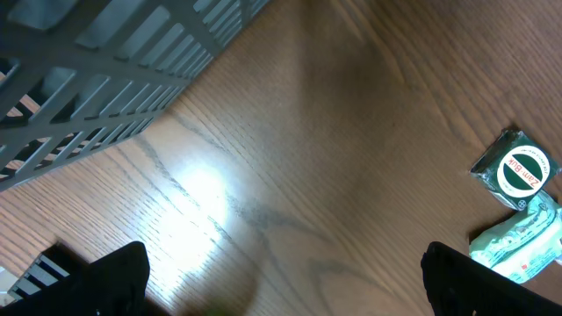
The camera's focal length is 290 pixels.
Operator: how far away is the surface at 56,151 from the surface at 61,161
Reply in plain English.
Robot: Looks like 1.7 centimetres.
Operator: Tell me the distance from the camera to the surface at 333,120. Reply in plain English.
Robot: Approximately 30.4 centimetres.
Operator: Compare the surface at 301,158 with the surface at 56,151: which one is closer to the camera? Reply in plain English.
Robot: That would be the surface at 56,151.
